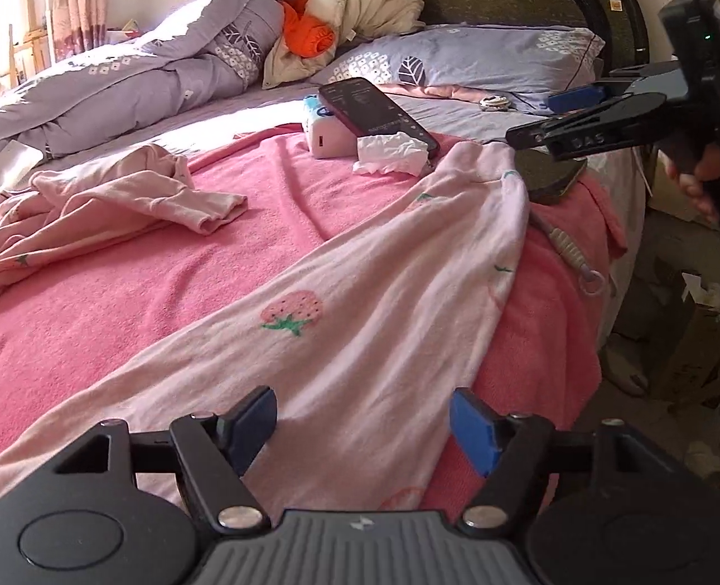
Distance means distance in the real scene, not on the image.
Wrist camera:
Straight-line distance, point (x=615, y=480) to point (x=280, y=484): 11.8 cm.
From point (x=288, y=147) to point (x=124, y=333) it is 38.7 cm.
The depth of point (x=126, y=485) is 6.2 cm.
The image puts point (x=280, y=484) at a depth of 14.2 cm.
